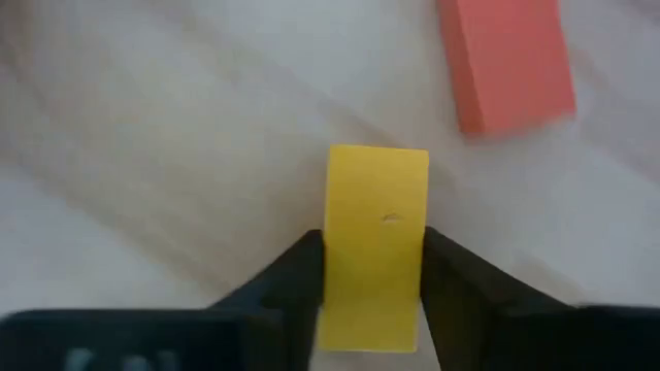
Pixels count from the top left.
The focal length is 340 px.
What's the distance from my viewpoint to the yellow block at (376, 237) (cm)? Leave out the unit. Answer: 9.3
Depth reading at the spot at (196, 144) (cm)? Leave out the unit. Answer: 10.9
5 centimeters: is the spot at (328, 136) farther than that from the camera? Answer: yes
